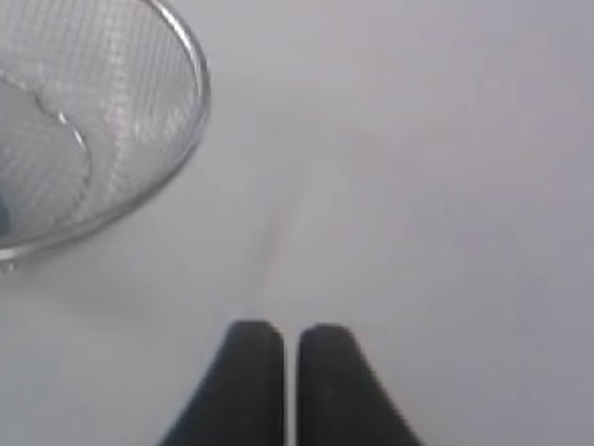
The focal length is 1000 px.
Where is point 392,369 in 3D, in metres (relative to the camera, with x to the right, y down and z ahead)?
(0.039, 0.060, 0.416)

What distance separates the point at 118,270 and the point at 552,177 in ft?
0.744

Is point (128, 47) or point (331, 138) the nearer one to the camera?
point (128, 47)

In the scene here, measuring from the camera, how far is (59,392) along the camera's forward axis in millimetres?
384

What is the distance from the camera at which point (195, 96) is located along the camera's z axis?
0.411 m

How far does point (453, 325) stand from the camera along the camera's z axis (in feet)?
1.431

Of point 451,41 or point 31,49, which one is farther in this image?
point 451,41

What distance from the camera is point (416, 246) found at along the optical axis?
463mm

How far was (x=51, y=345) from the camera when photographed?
15.62 inches

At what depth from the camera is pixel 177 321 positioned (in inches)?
16.33

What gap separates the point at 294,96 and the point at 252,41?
0.048 m

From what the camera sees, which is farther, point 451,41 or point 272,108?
point 451,41

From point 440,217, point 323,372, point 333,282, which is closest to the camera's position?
point 323,372

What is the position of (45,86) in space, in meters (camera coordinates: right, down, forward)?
(-0.123, -0.067, 0.484)

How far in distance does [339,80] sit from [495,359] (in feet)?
0.597

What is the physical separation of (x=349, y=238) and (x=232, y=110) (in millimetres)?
97

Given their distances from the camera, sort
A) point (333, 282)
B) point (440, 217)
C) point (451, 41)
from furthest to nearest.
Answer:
point (451, 41) → point (440, 217) → point (333, 282)

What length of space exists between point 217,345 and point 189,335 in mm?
12

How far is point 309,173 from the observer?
48.3 centimetres

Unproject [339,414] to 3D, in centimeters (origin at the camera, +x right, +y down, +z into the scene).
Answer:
(0.4, 1.8, 9.5)

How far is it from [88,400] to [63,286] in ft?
0.177

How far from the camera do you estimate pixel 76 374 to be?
1.280ft

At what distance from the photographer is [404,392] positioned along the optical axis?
410 millimetres
